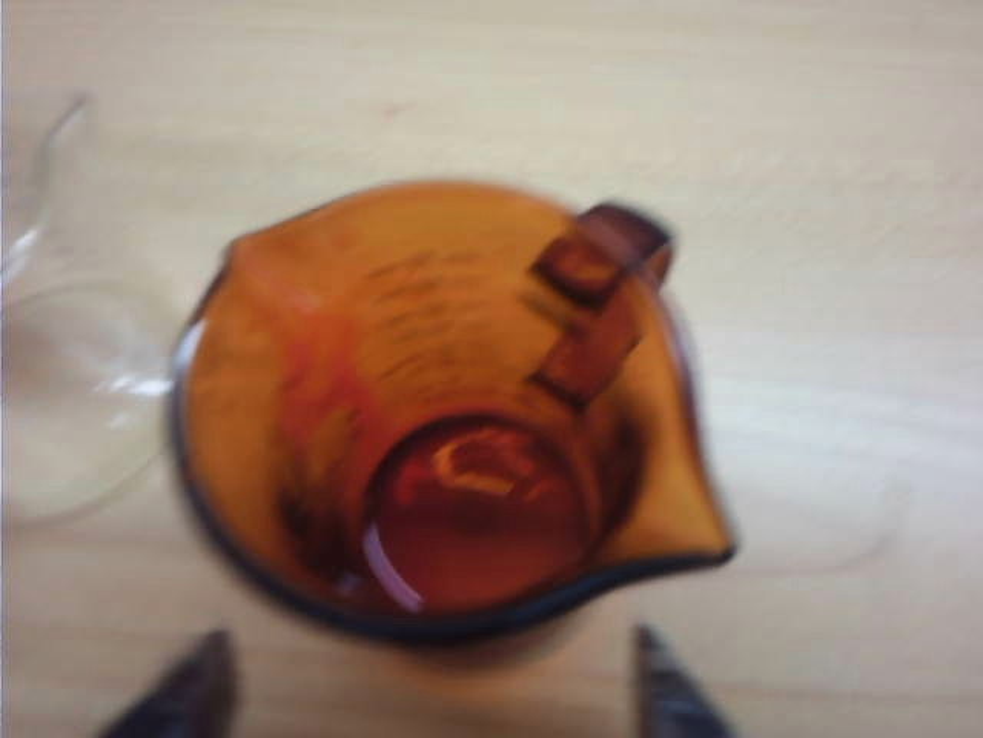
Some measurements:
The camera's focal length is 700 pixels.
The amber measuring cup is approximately 5.7 centimetres in width.
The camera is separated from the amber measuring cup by 13.8 centimetres.
